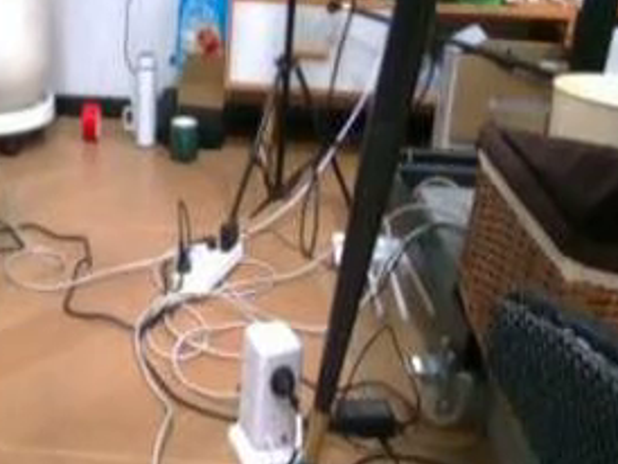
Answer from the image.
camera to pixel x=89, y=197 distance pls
roughly 1.95 m
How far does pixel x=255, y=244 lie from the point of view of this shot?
roughly 1.80 m
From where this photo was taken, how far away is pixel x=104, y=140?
roughly 2.36 m
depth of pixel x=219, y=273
roughly 1.61 m
